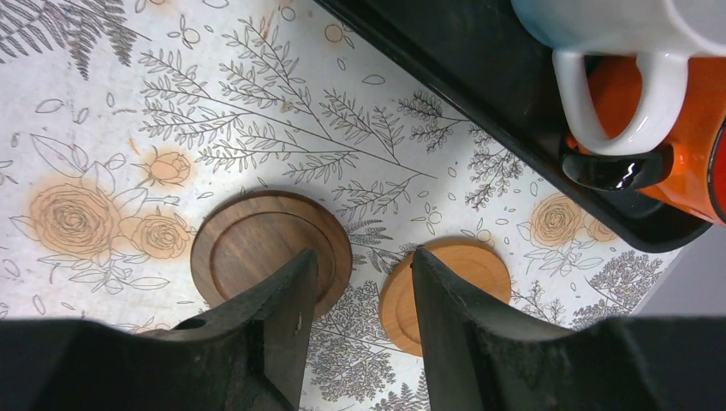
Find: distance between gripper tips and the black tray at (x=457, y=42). around 12.0 cm
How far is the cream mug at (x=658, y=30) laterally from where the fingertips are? 9.6 cm to the right
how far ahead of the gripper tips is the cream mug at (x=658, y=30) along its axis around 4.0 cm
